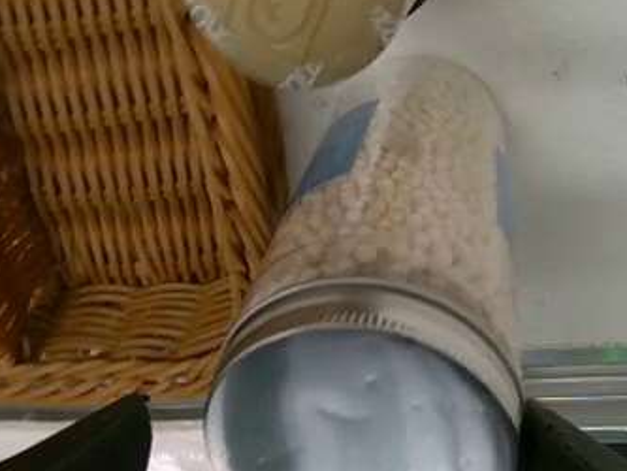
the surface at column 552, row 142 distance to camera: 10 in
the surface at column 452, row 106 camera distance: 8 in
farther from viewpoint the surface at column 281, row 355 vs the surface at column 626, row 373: the surface at column 626, row 373
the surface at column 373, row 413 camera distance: 5 in
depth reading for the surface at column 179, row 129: 10 in
